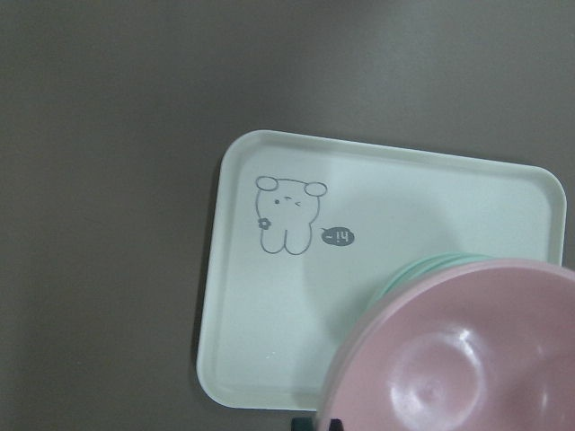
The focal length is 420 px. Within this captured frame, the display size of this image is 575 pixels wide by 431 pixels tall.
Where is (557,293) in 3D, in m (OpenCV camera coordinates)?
(0.135, 0.038, 0.208)

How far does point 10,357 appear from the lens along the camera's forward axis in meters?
0.313

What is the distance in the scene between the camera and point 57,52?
1.050ft

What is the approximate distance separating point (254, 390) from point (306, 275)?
10.2 centimetres

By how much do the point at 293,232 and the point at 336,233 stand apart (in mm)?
37

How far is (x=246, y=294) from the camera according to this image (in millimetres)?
338

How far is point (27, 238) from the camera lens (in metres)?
0.315

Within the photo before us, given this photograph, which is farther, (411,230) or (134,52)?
(411,230)

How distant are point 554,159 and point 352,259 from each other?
21.4 cm

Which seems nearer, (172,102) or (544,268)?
(544,268)

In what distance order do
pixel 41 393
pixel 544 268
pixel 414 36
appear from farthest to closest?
pixel 414 36
pixel 41 393
pixel 544 268

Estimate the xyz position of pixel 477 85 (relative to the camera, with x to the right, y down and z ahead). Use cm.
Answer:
(16.9, -11.8, 37.3)

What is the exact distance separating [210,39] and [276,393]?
11.51 inches

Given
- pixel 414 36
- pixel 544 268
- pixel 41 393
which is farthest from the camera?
pixel 414 36

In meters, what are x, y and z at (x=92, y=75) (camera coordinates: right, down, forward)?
(-0.152, -0.110, 0.324)

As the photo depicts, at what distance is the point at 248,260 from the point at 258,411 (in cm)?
12.3

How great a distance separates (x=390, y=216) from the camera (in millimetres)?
358

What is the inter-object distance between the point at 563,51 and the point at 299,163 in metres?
0.274

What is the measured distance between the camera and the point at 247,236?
0.339 metres

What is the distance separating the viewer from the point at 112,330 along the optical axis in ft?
1.063

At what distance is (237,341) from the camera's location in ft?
1.104

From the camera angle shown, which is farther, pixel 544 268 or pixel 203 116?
pixel 203 116

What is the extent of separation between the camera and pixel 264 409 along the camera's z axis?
1.120 feet
